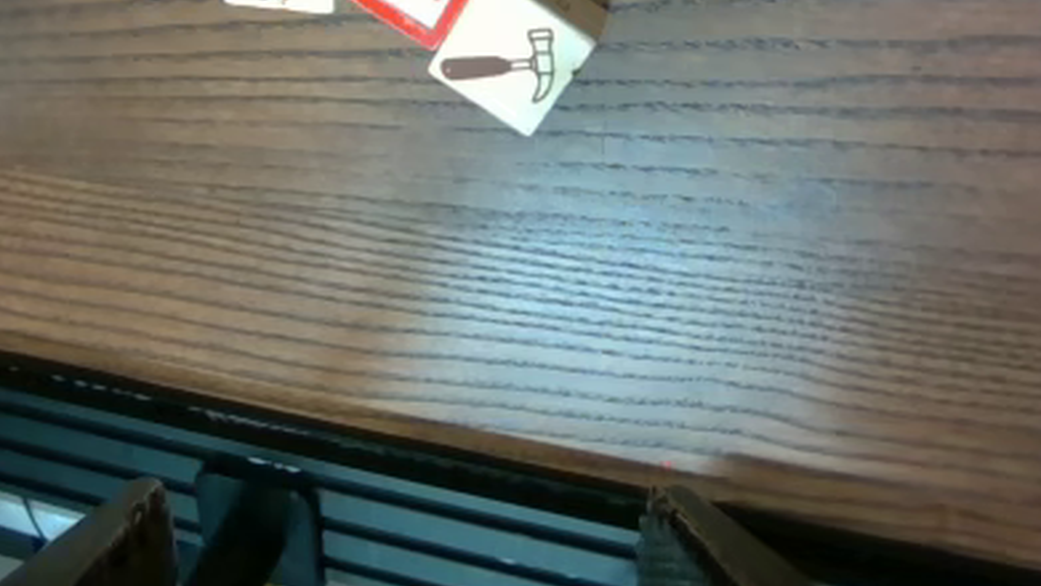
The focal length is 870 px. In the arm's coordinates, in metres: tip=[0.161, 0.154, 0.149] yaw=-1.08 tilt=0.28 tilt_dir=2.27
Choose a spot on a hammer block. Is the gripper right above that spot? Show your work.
Hammer block: pixel (512, 54)
Where the gripper would land: (554, 114)
Offset right in the image ≈ -0.011 m
Offset up in the image ≈ 0.014 m
Image right, in the arm's axes = (cos(yaw), sin(yaw)) = (cos(-1.08), sin(-1.08)) = (0.471, -0.882)
Image up, in the arm's axes = (-sin(yaw), cos(yaw)) = (0.882, 0.471)
Move = offset right × image right + offset up × image up = -0.011 × (0.471, -0.882) + 0.014 × (0.882, 0.471) = (0.007, 0.016) m
Goal = tip + move = (0.161, 0.154) + (0.007, 0.016) = (0.168, 0.170) m
Length of the move = √(0.007² + 0.016²) = 0.017 m
Lined up (within 0.02 m)? 0.017 < 0.02, so yes
